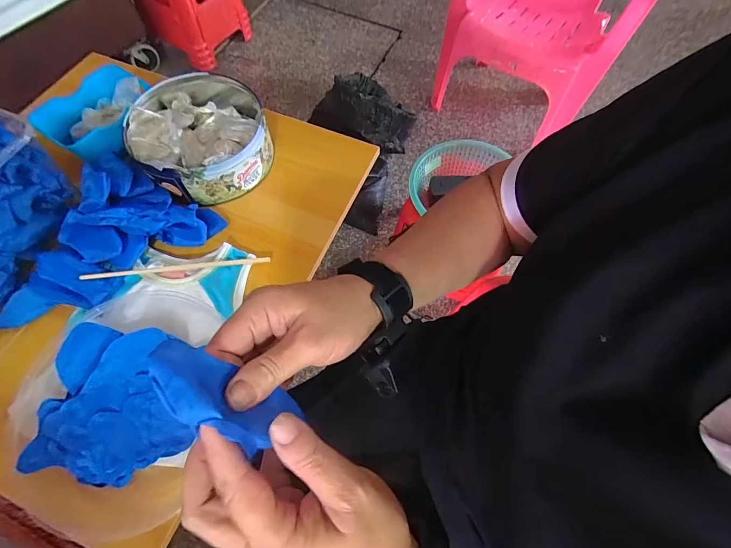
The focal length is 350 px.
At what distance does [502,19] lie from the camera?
1001 mm

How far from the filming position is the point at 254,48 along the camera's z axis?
1.322 meters

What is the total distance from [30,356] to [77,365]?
9.2cm

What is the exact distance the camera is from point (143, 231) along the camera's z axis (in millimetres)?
443

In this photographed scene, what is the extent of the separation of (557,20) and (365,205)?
2.489 feet

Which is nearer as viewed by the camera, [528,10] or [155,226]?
[155,226]

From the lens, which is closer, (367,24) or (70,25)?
(70,25)

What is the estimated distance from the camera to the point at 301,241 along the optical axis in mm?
490

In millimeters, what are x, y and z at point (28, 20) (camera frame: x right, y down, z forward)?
(-877, -661, 905)

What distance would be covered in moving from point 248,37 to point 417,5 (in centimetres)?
73.9

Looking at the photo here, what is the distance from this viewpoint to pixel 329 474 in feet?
0.617

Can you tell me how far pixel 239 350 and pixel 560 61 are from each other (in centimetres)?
111.0

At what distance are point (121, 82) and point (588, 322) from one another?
2.138 ft

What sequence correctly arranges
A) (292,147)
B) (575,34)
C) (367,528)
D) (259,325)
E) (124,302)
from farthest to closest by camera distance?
(575,34) > (292,147) > (124,302) > (259,325) > (367,528)

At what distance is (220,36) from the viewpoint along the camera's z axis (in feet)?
4.097

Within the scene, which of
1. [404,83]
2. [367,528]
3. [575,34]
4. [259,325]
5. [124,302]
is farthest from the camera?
[404,83]

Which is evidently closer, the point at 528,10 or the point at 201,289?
the point at 201,289

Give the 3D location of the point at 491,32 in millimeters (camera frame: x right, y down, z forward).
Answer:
(355, -680, 976)

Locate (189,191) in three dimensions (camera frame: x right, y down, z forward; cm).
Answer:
(-24.3, -11.3, 47.8)

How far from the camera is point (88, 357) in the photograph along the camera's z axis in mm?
386

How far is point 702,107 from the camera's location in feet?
0.580

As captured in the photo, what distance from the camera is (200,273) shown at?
1.487 feet

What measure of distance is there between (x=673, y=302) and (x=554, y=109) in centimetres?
98.9
